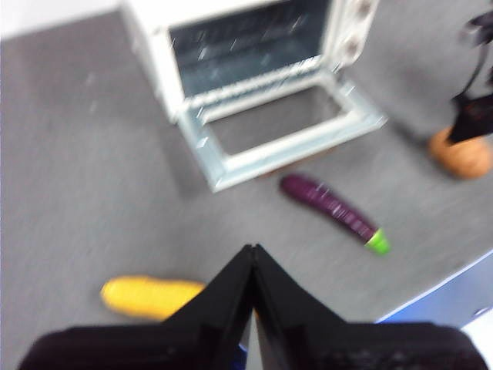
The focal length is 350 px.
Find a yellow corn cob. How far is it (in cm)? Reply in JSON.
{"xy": [141, 296], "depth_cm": 40.9}
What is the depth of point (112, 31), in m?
0.707
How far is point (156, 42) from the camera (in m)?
0.430
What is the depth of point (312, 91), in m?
0.636
